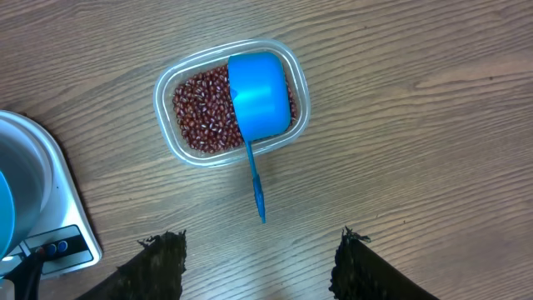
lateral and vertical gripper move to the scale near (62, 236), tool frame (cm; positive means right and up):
-25.6, -16.9
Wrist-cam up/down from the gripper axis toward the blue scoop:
up
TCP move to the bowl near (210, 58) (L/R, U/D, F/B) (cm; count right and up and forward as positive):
-5.8, 3.9, 22.5
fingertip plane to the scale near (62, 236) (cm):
18.8
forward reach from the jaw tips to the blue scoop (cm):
15.3
